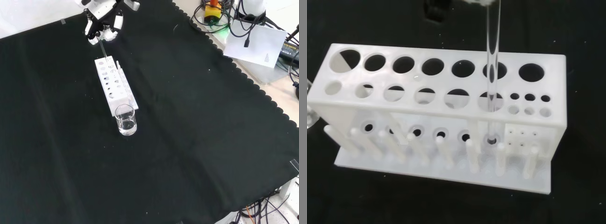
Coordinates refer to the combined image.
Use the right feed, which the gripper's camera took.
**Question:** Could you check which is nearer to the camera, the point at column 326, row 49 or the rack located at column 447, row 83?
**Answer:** the rack located at column 447, row 83

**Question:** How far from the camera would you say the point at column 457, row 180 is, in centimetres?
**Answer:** about 29.4 centimetres

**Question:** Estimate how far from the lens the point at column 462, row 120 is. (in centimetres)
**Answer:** about 32.5 centimetres

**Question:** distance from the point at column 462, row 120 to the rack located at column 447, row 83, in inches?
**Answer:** about 3.3 inches

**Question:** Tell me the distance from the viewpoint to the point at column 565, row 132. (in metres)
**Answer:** about 0.310 metres

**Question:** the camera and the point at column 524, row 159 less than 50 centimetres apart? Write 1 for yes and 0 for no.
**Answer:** 1

